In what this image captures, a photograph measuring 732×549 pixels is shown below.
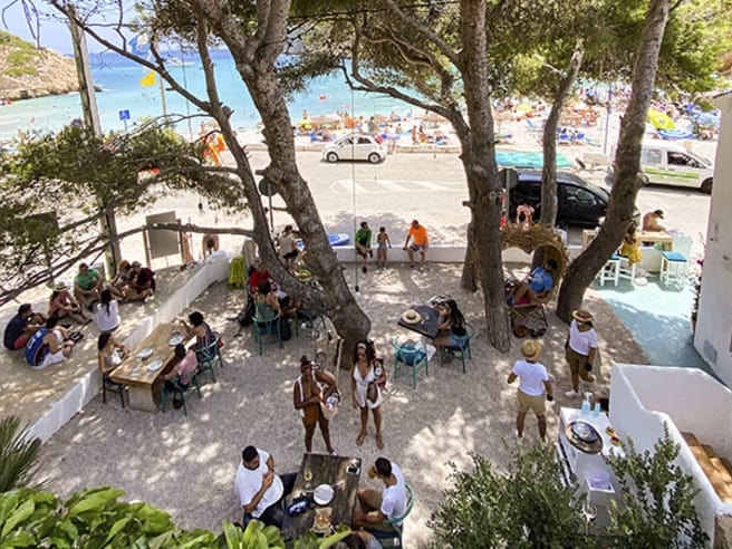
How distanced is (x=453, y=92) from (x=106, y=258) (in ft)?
25.0

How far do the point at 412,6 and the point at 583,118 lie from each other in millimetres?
30223

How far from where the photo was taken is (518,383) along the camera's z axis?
321 inches

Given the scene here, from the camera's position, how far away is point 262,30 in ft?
22.5

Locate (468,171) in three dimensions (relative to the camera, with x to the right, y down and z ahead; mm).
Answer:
(1601, -1618, 9088)

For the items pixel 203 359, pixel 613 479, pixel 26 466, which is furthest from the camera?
pixel 203 359

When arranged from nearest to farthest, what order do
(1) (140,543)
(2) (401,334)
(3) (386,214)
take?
(1) (140,543) → (2) (401,334) → (3) (386,214)

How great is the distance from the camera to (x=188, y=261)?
12.3m

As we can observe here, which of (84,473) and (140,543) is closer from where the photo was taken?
(140,543)

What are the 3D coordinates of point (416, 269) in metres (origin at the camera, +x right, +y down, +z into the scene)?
(1.07, -0.11, 12.25)

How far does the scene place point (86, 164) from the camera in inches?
269

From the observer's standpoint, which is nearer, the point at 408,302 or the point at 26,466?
the point at 26,466

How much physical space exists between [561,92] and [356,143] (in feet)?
46.7

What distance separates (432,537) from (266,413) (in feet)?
9.35

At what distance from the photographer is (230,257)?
12421mm

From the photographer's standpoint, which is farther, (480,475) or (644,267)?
(644,267)

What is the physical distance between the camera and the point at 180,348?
24.9 ft

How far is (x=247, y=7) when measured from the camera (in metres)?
8.67

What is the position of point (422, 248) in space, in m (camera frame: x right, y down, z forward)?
(1.19, -0.56, 12.28)

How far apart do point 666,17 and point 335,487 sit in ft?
25.2

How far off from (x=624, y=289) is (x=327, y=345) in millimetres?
6205

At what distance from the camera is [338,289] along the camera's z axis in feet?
26.7

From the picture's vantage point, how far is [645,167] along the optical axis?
749 inches
